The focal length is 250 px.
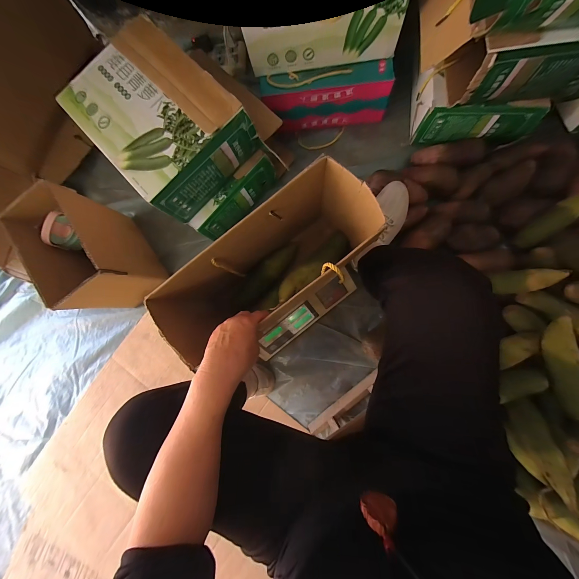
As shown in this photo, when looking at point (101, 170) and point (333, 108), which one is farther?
point (101, 170)

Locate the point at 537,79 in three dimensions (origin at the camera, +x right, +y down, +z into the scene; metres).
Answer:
(0.522, -0.441, 0.522)

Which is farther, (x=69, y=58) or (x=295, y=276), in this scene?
(x=69, y=58)

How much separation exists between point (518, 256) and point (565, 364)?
0.826 feet

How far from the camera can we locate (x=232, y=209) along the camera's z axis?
66.7cm

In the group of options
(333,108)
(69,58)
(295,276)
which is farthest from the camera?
(69,58)

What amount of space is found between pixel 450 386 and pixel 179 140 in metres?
0.643

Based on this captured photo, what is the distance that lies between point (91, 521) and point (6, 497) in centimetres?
31.2

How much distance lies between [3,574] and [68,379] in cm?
66.5

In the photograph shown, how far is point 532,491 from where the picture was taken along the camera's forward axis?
1.839ft

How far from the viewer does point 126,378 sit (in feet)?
2.553

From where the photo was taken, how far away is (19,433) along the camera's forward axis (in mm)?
810

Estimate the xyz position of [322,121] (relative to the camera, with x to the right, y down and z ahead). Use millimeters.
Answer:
(99, -502, 745)

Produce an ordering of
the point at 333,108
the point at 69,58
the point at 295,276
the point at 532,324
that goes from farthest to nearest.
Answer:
1. the point at 69,58
2. the point at 333,108
3. the point at 532,324
4. the point at 295,276

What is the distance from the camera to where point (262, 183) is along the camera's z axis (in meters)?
0.695

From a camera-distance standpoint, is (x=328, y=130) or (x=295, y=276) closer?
(x=295, y=276)

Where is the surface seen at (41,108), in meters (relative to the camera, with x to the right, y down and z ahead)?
(-0.940, -0.684, 0.935)

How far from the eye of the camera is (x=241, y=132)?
0.520 metres

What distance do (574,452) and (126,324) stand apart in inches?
45.29

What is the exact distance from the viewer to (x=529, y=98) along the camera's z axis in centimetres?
58.6

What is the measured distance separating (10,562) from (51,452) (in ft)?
1.215

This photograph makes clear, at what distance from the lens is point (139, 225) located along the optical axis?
80.0 centimetres

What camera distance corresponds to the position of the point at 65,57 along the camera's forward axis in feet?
2.583
